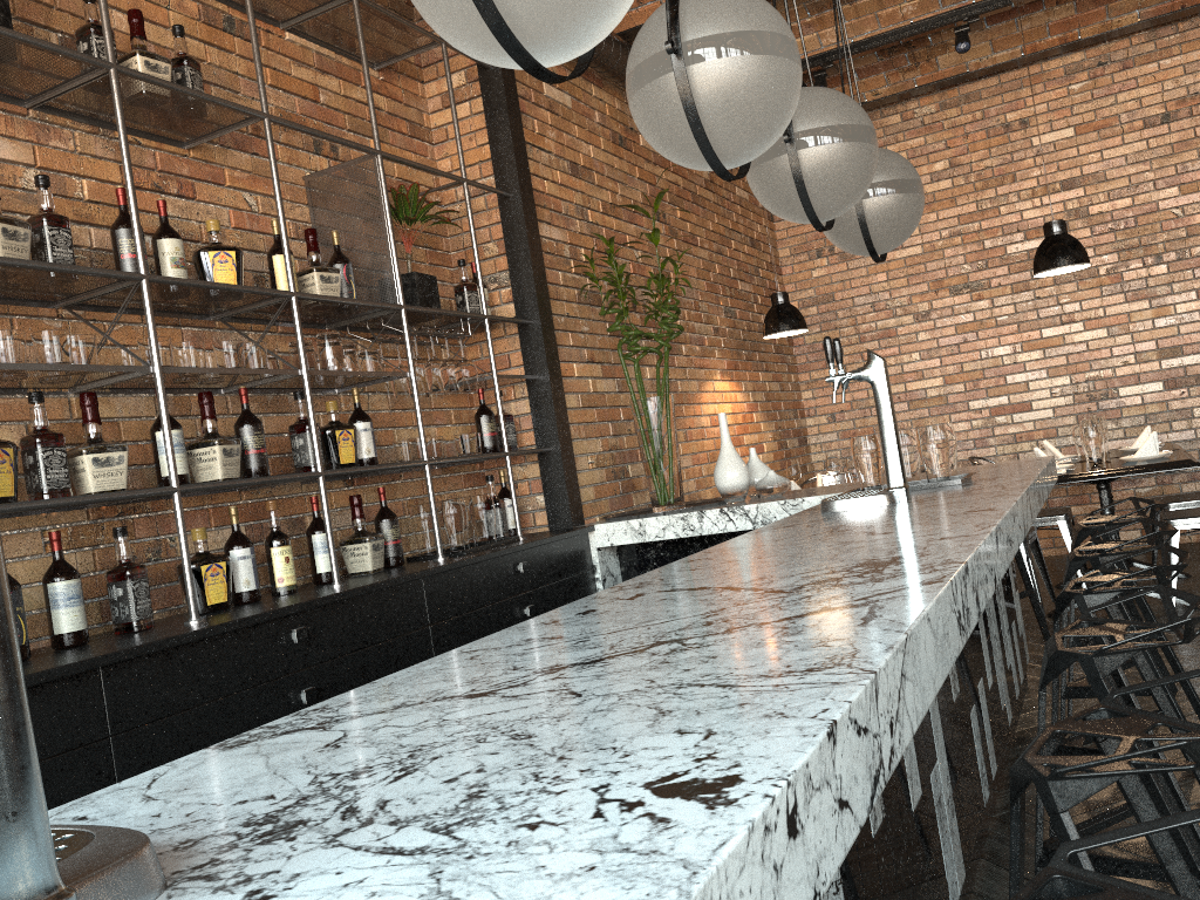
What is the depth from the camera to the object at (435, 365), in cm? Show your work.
Edges: (429, 331), (435, 392)
Physical span across the line of sight ~ 23.8 cm
Span in the image = sqrt((435 - 429)**2 + (392 - 331)**2) = 61 px
Focal length ~ 1040 px
Distance from the camera = focal length * physical span / span in the image = 1040 * 23.8 / 61 = 405.8 cm
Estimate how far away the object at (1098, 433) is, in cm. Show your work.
Edges: (1097, 415), (1097, 458)
Physical span across the line of sight ~ 25.9 cm
Span in the image = 458 - 415 = 43 px
Distance from the camera = focal length * physical span / span in the image = 1040 * 25.9 / 43 = 626.4 cm
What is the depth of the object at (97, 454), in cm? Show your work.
Edges: (91, 391), (91, 494)
Physical span across the line of sight ~ 27.0 cm
Span in the image = 494 - 391 = 103 px
Distance from the camera = focal length * physical span / span in the image = 1040 * 27.0 / 103 = 272.6 cm
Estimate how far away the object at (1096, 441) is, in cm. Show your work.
Edges: (1094, 415), (1094, 467)
Physical span across the line of sight ~ 27.3 cm
Span in the image = 467 - 415 = 52 px
Distance from the camera = focal length * physical span / span in the image = 1040 * 27.3 / 52 = 546.0 cm
